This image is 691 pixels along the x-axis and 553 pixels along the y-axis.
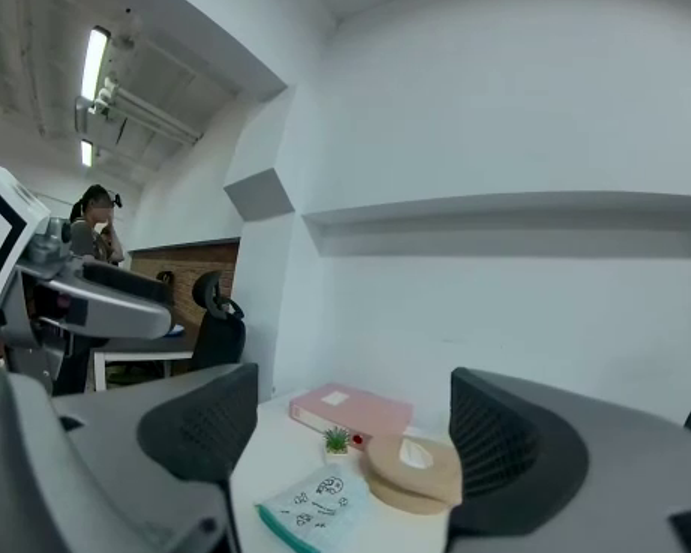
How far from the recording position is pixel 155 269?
2572 mm

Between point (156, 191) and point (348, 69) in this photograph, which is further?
point (156, 191)

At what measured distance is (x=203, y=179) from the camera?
179.1 centimetres

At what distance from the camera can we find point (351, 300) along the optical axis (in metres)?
0.913

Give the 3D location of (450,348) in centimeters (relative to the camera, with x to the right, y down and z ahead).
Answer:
(34.0, 23.9, 68.5)

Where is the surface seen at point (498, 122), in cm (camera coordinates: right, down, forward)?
(48.0, -48.1, 53.1)

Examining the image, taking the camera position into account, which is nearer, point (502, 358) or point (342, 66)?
point (502, 358)

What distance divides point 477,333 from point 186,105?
3.526 m

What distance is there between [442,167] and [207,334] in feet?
3.720

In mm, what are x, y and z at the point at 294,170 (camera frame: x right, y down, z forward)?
(-218, -445, 882)

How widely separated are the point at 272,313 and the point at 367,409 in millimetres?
506

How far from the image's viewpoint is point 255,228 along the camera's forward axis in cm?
104.7

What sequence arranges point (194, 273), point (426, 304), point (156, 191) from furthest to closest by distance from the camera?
point (156, 191) > point (194, 273) > point (426, 304)

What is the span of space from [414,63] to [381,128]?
0.393 m

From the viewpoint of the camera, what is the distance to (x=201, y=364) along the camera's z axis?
0.853m

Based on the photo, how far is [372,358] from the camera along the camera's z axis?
2.714ft

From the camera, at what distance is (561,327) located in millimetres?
509

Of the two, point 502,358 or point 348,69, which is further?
point 348,69

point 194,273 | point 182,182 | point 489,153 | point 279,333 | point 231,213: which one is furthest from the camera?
point 182,182

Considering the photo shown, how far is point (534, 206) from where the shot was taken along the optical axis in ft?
1.780

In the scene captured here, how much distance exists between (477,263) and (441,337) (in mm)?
275

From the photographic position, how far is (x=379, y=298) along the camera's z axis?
847mm

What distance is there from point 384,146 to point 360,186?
18.0 cm
